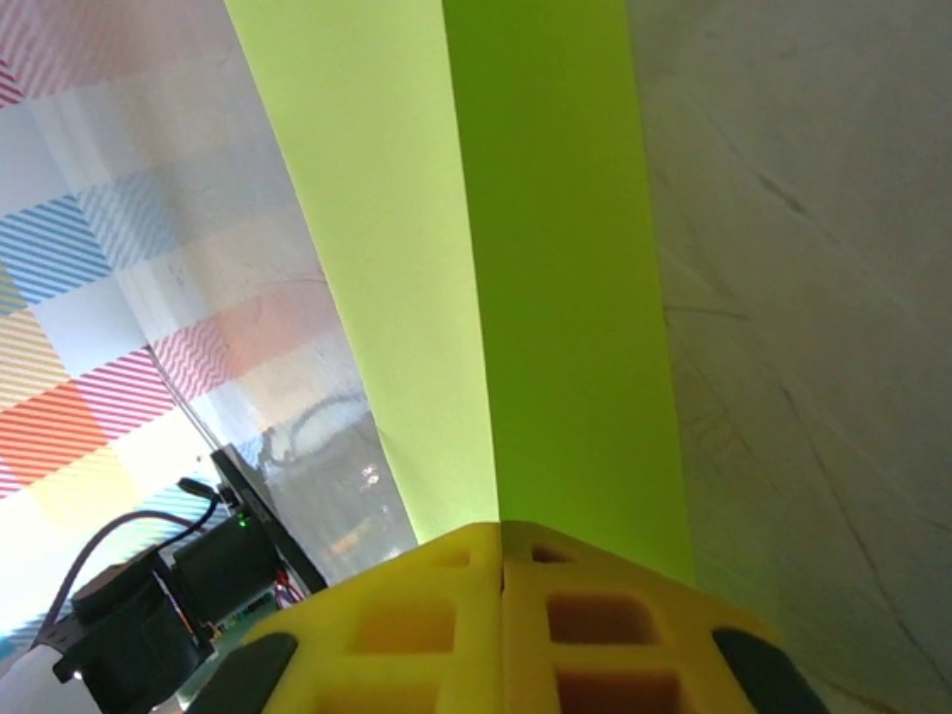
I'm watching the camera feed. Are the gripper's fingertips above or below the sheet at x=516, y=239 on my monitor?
below

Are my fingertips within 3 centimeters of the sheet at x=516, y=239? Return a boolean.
false

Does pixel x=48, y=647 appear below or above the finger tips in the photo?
below

